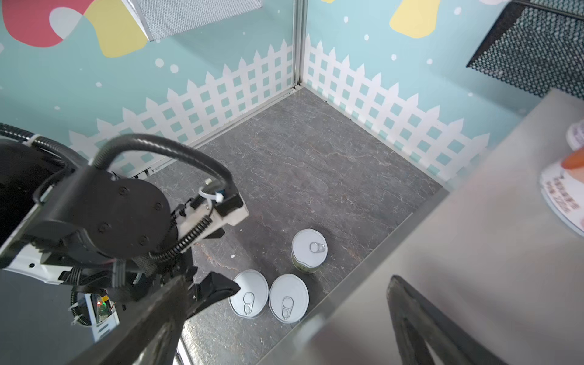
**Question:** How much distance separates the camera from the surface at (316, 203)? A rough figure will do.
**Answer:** 22 inches

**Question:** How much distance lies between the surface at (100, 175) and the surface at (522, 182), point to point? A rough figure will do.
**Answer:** 13 inches

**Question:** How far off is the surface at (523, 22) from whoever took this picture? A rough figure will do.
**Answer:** 10 inches

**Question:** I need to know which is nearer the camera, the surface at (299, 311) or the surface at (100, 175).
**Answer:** The surface at (100, 175)

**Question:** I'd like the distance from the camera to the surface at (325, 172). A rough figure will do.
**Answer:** 24 inches

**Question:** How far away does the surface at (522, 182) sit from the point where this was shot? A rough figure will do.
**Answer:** 7 inches

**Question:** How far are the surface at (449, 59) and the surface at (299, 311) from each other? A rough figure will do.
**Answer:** 24 inches

